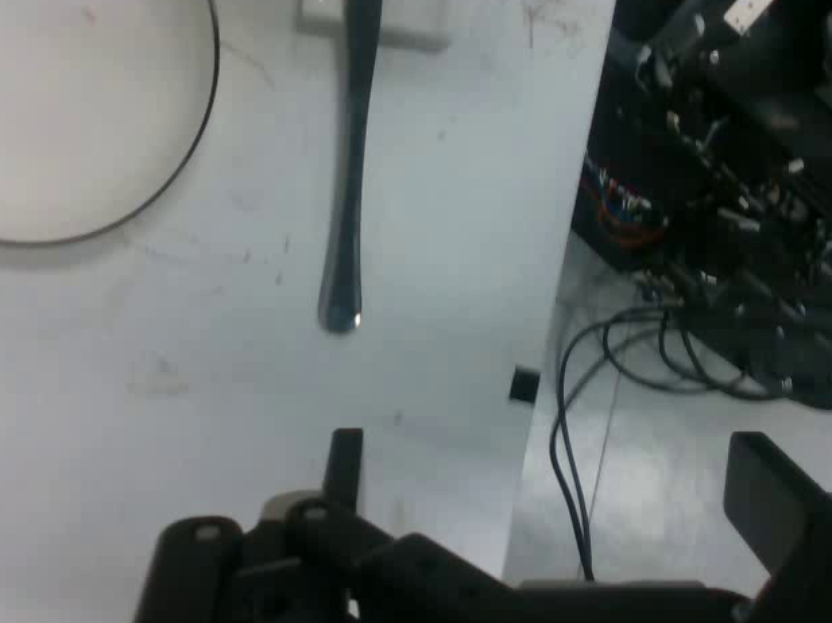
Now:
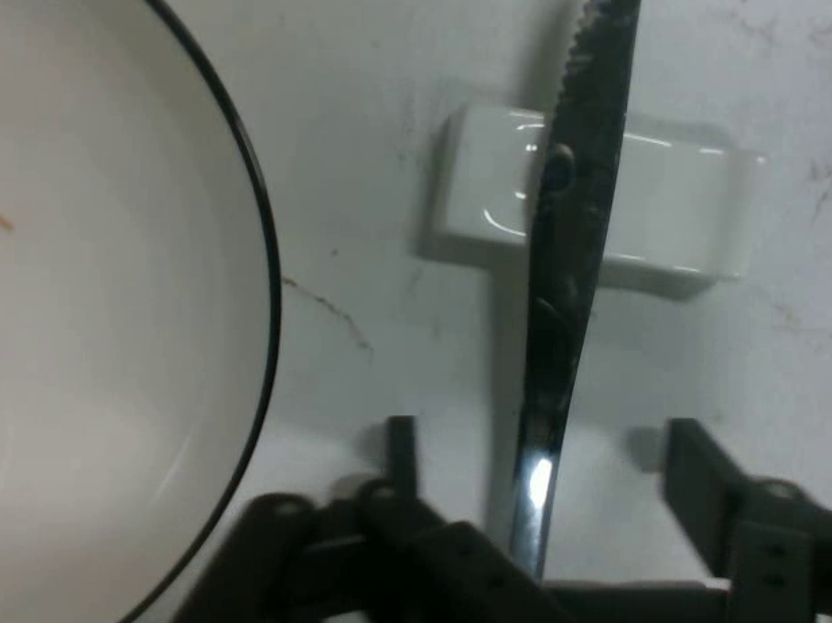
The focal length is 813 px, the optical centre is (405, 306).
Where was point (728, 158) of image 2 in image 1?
out of view
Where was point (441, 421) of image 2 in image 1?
[313, 119]
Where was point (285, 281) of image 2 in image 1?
[229, 46]
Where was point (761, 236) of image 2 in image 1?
[473, 16]
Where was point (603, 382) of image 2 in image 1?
[395, 97]
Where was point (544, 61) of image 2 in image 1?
out of view
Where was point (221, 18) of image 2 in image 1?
out of view
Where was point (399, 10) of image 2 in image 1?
out of view
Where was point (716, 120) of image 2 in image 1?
out of view
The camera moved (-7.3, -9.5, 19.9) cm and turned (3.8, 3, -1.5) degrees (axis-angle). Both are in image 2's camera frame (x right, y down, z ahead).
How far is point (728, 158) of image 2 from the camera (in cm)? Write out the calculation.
In image 1: out of view, so can't triangulate
Depth by eye ≈ 19.2 cm
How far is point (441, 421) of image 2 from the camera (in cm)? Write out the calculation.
In image 1: (313, 119)
Lens distortion: small
Without the rotation = (313, 119) rotated by (-3.8, -3, 1.5) degrees = (275, 171)
Disparity in y = 171 - 421 = -250 px
Pixels from centre = 171 - 306 = -135 px
Depth = (focal length * move down - pixels from centre * move ahead) / disparity = (813 * (-9.5) - (-135) * 19.9) / (-250) = (-7723.5 - (-2686.5)) / (-250) = -5037 / (-250) = 20.1 cm
